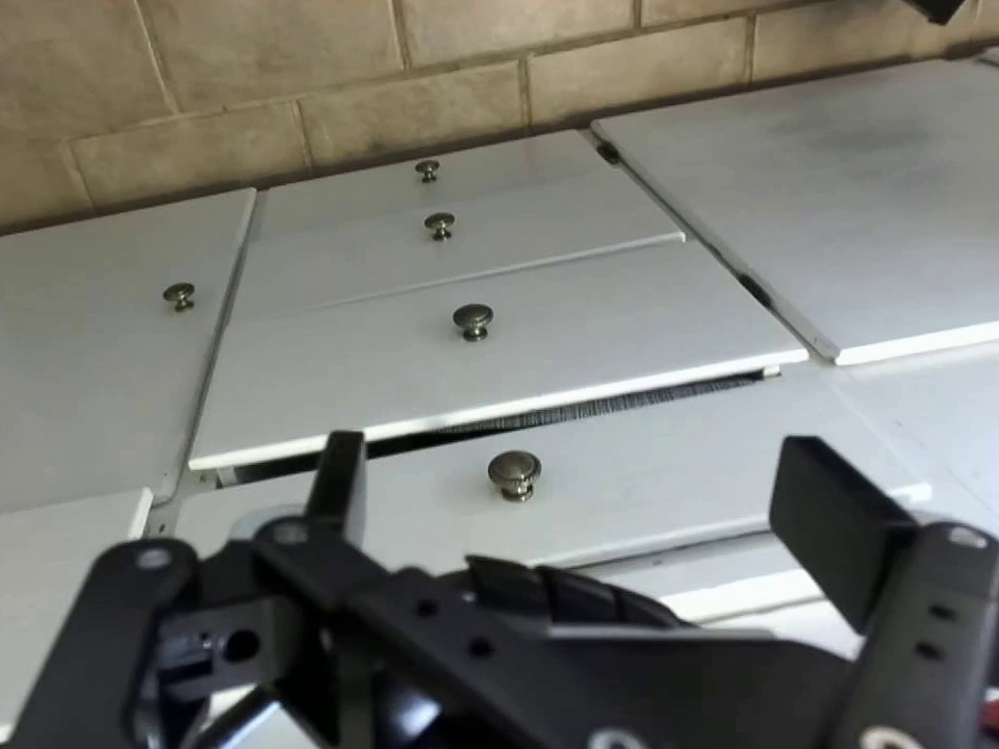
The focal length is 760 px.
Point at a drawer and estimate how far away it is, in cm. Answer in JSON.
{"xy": [630, 320], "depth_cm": 55.0}
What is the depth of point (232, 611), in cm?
11.1
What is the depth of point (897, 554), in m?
0.120
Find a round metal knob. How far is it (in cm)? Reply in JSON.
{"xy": [514, 466], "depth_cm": 42.6}
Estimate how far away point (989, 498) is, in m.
0.388
